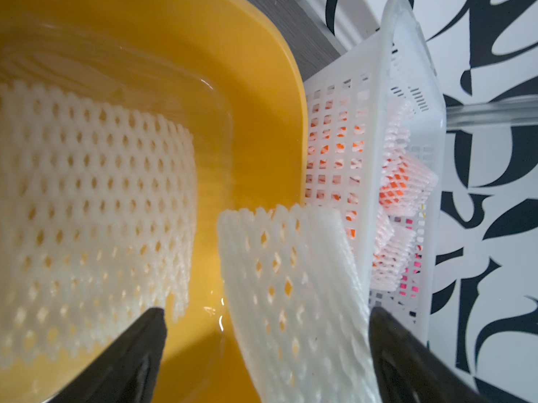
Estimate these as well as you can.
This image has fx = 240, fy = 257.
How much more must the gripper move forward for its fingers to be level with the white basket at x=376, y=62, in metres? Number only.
0.097
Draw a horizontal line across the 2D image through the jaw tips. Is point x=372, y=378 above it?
no
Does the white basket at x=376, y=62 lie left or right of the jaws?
right
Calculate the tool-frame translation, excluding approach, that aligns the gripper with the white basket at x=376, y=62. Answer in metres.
right by 0.068, then up by 0.084
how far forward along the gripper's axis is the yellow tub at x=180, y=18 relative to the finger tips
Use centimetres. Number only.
7.7
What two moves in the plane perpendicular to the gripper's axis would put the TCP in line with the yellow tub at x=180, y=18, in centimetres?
left by 3.9, then up by 10.2
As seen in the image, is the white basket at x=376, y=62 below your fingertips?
no
